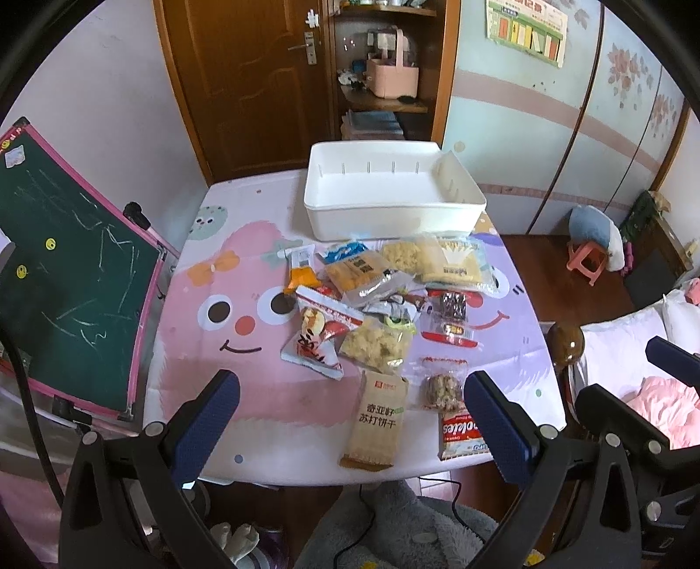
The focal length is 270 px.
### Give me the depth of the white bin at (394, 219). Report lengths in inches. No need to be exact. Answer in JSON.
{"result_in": 17}

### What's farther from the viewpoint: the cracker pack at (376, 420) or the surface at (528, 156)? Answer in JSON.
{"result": "surface at (528, 156)"}

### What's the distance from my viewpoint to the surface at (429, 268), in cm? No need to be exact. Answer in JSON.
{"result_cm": 39}

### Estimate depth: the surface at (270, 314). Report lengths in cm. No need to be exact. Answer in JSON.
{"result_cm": 40}

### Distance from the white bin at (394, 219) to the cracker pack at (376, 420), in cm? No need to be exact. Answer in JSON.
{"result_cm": 31}

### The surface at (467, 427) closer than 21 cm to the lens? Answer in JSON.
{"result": false}

